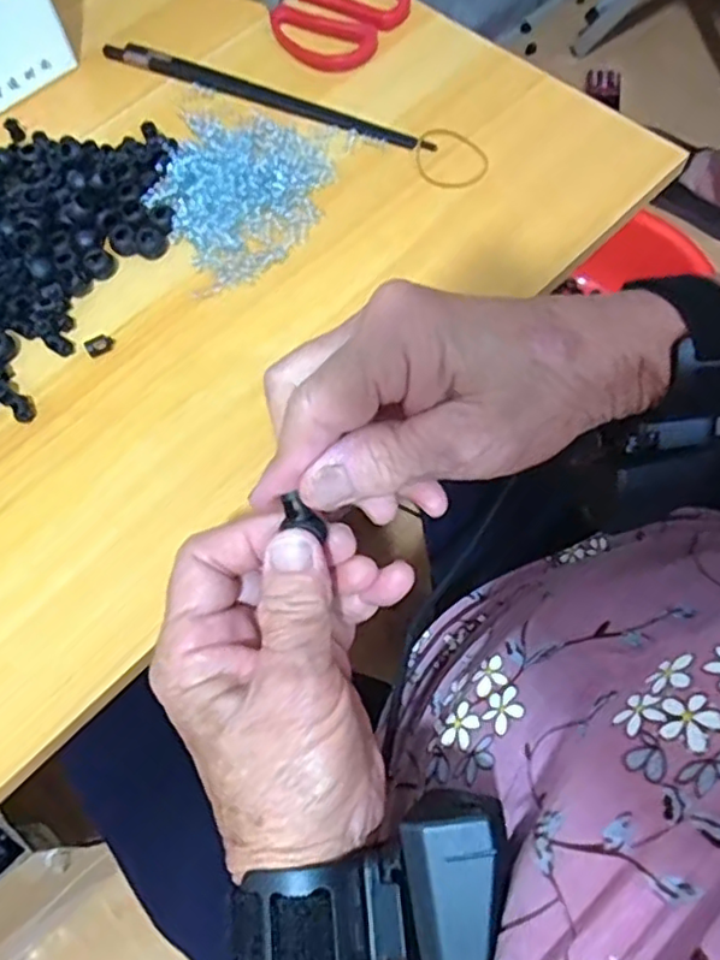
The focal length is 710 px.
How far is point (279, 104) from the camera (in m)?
0.47
